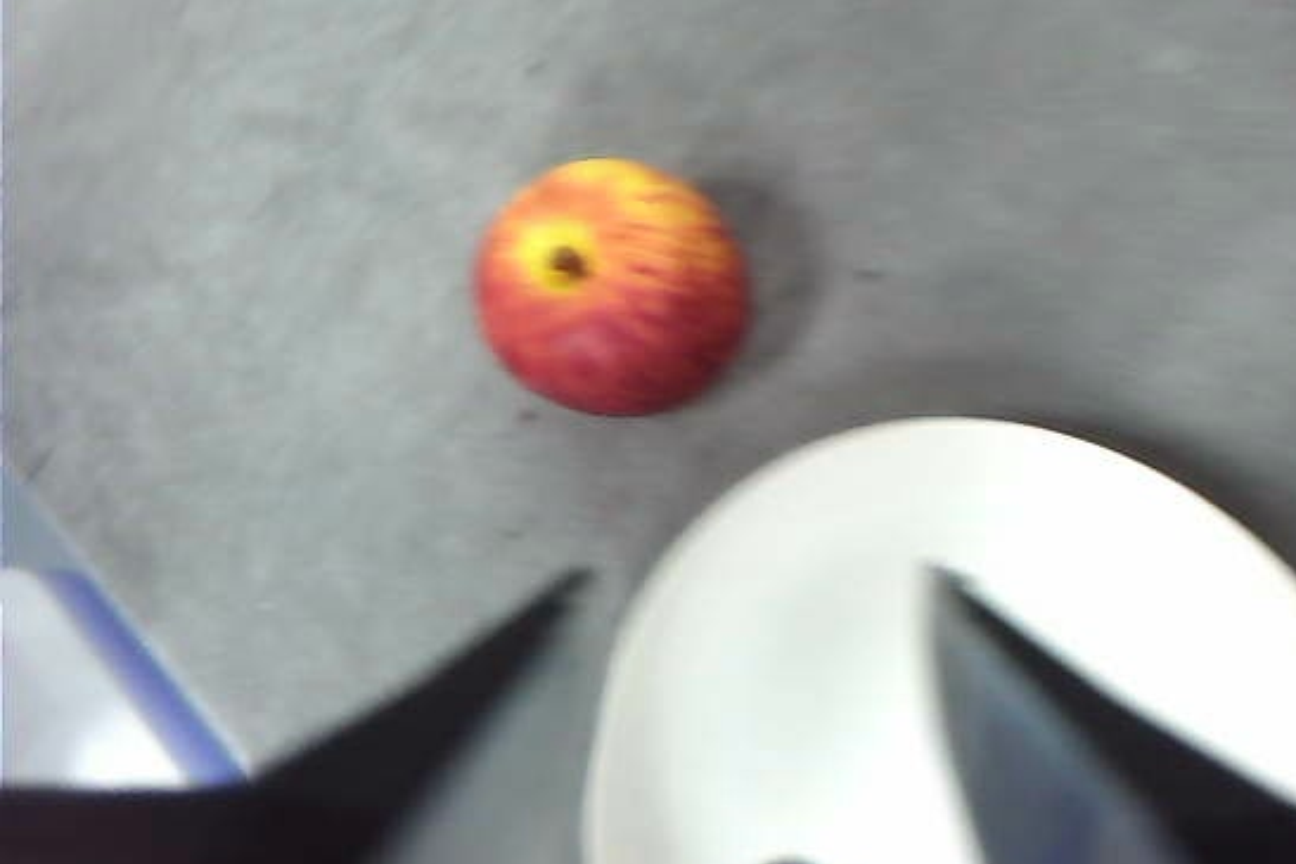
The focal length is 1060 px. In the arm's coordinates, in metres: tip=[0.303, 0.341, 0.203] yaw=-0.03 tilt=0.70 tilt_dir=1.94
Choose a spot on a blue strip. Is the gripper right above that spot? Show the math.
Blue strip: pixel (176, 720)
Going straight down, the gripper lands at: (980, 665)
Offset right in the picture ≈ -0.275 m
Offset up in the picture ≈ -0.020 m
Picture right, in the arm's axes = (cos(yaw), sin(yaw)) = (cos(-0.03), sin(-0.03)) = (1.000, -0.030)
Picture up, in the arm's axes = (-sin(yaw), cos(yaw)) = (0.030, 1.000)
Move = offset right × picture right + offset up × picture up = -0.275 × (1.000, -0.030) + (-0.020) × (0.030, 1.000) = (-0.276, -0.012) m
Goal = tip + move = (0.303, 0.341) + (-0.276, -0.012) = (0.027, 0.329) m
Distance to move = √((-0.276)² + (-0.012)²) = 0.276 m
Lined up (within 0.02 m)? 0.276 ≥ 0.02, so no
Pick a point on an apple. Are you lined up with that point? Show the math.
Apple: pixel (607, 271)
Going straight down, the gripper lands at: (980, 665)
Offset right in the picture ≈ -0.082 m
Offset up in the picture ≈ 0.096 m
Picture right, in the arm's axes = (cos(yaw), sin(yaw)) = (cos(-0.03), sin(-0.03)) = (1.000, -0.030)
Picture up, in the arm's axes = (-sin(yaw), cos(yaw)) = (0.030, 1.000)
Move = offset right × picture right + offset up × picture up = -0.082 × (1.000, -0.030) + 0.096 × (0.030, 1.000) = (-0.079, 0.098) m
Goal = tip + move = (0.303, 0.341) + (-0.079, 0.098) = (0.224, 0.439) m
Distance to move = √((-0.079)² + 0.098²) = 0.126 m
Lined up (within 0.02 m)? 0.126 ≥ 0.02, so no
